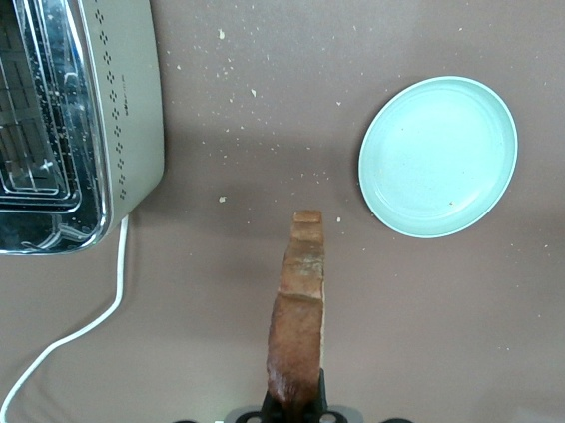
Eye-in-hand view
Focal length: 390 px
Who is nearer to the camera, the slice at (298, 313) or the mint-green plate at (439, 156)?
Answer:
the slice
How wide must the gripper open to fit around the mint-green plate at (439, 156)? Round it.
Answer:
20cm
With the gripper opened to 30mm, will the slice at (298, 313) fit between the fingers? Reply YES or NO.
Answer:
YES
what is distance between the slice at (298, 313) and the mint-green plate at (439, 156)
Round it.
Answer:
41cm
